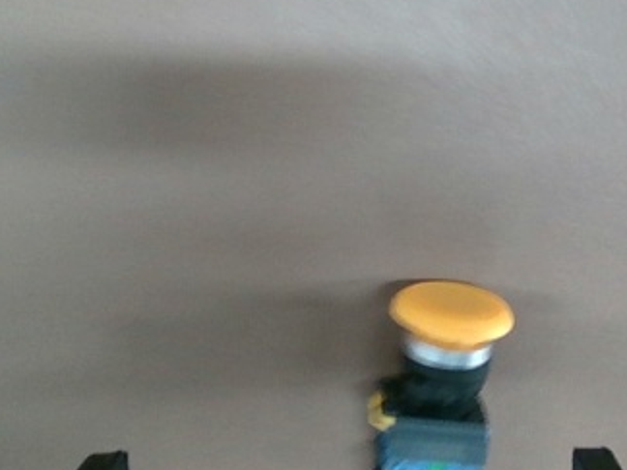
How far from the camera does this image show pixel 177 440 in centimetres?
27.6

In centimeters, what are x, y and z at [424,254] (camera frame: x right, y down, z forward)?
(3.9, 0.7, 25.9)

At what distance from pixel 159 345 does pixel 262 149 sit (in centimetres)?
7.7

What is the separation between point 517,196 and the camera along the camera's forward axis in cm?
25.3

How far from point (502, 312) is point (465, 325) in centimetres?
1.6

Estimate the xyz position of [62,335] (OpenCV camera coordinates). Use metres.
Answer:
(-0.084, 0.034, 0.269)

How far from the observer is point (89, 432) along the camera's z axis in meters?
0.277

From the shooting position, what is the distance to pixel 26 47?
9.72 inches

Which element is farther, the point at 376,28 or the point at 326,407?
the point at 326,407

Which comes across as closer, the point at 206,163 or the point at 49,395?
the point at 206,163

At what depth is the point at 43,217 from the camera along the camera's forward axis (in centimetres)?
26.0

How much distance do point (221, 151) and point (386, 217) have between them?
5.9 centimetres

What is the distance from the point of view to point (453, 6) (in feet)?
0.784

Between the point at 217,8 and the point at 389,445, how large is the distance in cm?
15.2

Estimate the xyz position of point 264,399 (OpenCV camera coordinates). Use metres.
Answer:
(-0.017, 0.058, 0.272)

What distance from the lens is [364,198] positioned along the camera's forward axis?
255 millimetres

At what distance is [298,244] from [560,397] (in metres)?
0.111

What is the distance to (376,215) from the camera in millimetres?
256

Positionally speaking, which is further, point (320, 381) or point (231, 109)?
point (320, 381)

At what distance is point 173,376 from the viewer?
0.889ft

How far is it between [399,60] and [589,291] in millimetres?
106
